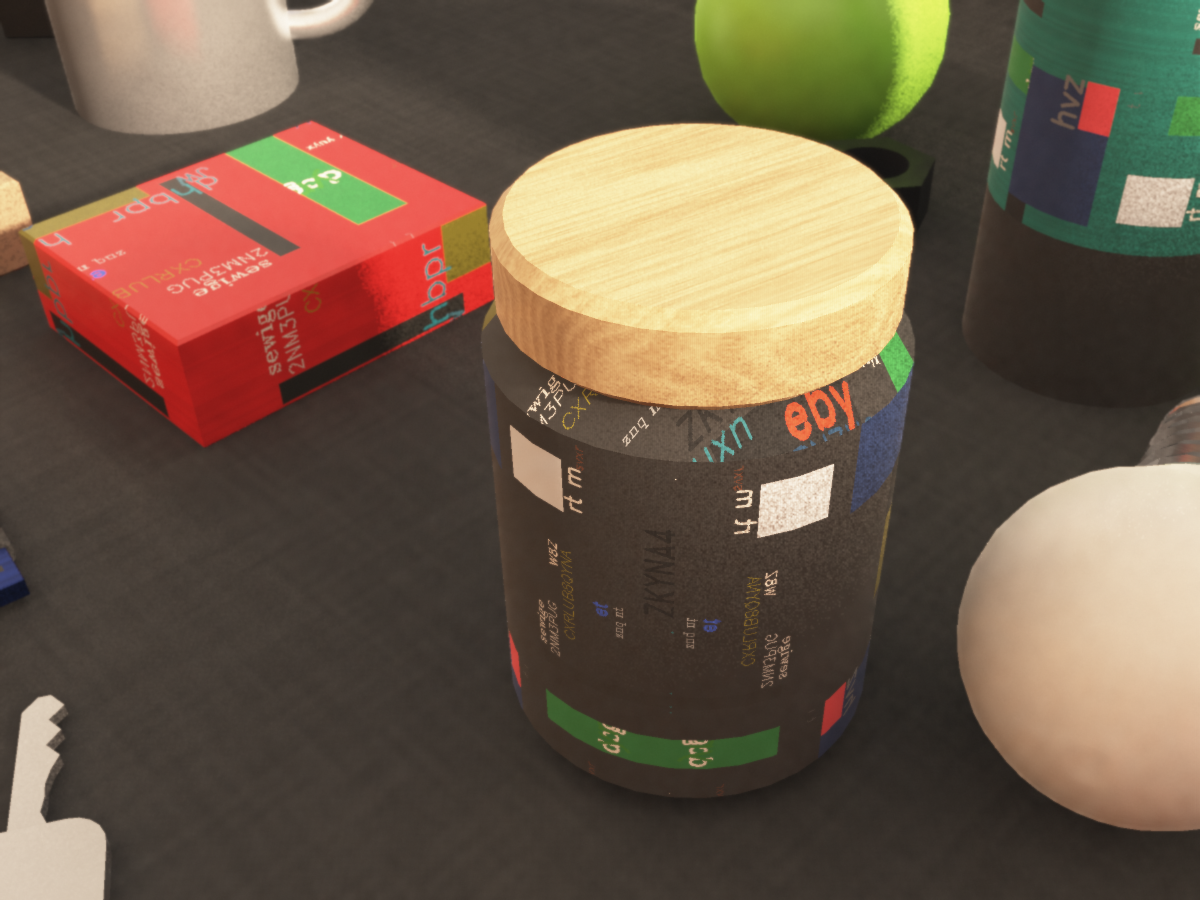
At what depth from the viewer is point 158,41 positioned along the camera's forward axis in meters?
0.410

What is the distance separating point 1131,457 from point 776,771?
0.417 ft

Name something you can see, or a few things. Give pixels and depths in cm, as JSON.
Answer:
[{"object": "jar", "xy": [695, 446], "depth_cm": 16.4}]

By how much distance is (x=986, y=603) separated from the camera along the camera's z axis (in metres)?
0.195

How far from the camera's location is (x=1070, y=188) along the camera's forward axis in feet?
0.890

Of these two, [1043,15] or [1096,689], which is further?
[1043,15]

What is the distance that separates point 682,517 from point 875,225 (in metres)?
0.047

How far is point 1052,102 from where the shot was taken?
26.7 cm

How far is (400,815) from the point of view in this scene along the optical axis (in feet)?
0.696

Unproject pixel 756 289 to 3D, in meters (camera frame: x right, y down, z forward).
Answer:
(0.019, -0.020, 0.159)

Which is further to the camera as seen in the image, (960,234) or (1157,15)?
(960,234)

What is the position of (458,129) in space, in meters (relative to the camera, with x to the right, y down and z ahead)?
(-0.047, -0.107, 0.427)

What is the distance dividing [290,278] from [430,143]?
0.458ft

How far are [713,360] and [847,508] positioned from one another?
1.38 inches

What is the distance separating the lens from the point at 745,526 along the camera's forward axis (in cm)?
17.1

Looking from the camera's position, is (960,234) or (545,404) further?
(960,234)

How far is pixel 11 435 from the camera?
0.977 ft

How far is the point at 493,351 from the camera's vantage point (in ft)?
0.599
